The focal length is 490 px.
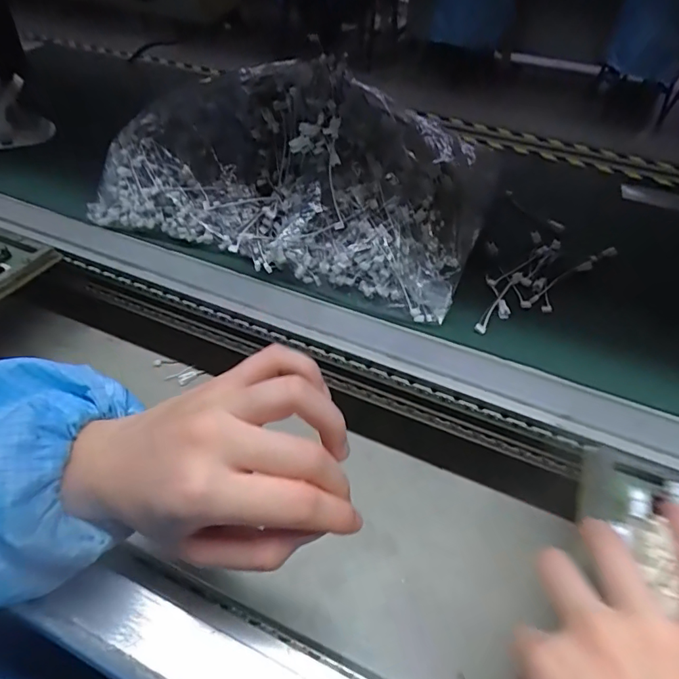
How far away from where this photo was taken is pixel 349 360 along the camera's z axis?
1.388ft

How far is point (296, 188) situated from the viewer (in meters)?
0.488

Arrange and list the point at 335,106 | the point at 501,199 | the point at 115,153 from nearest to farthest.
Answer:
the point at 335,106 → the point at 115,153 → the point at 501,199

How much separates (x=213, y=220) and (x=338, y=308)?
171 millimetres

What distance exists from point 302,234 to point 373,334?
123 millimetres

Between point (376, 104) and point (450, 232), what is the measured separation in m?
0.150

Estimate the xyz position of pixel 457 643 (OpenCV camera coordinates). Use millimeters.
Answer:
(88, 227, 366)

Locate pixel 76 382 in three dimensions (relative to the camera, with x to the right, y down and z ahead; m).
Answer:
(-0.144, 0.024, 0.270)

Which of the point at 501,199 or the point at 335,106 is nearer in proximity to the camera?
the point at 335,106

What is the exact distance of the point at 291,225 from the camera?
0.462 m

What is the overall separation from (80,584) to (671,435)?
419 millimetres

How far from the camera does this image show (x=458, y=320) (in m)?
0.448

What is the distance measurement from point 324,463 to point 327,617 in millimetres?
218

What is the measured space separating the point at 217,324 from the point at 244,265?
0.235 ft

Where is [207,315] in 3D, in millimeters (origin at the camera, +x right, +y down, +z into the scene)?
(-126, -23, 467)

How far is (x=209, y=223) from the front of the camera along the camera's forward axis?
0.517m

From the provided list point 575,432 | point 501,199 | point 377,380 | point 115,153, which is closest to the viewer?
point 575,432

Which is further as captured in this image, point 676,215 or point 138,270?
point 676,215

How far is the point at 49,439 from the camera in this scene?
0.235 metres

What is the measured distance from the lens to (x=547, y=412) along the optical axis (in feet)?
1.264

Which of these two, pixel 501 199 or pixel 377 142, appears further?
pixel 501 199

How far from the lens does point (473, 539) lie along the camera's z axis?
424 mm

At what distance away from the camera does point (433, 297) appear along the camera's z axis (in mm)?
448
